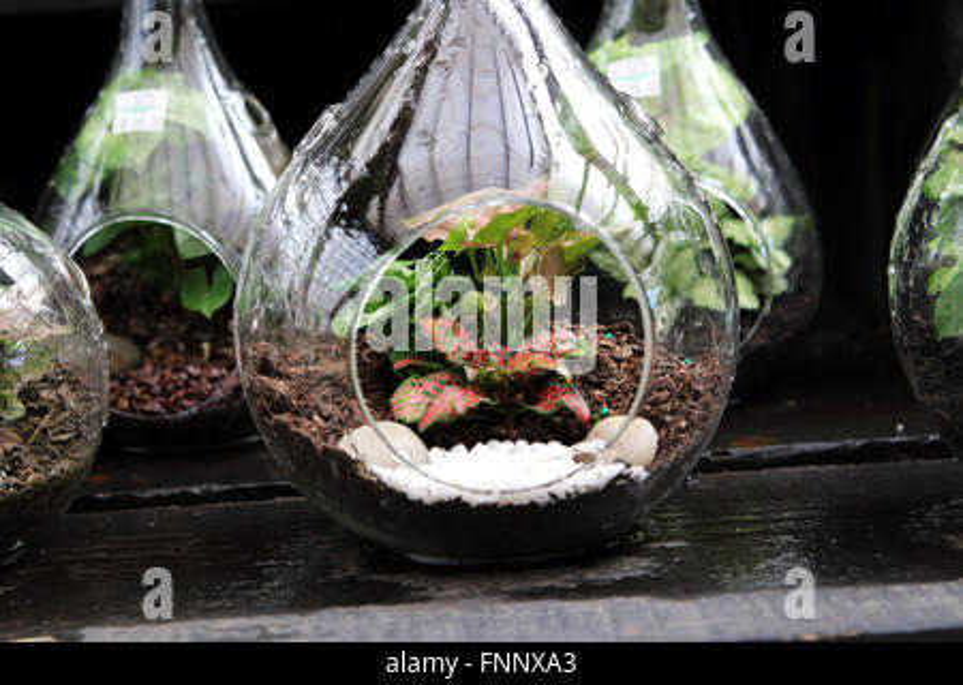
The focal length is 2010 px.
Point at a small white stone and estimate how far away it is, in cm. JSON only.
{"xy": [384, 450], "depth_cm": 57.0}
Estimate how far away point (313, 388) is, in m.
0.578
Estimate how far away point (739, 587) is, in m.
0.557
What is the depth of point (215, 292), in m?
0.764
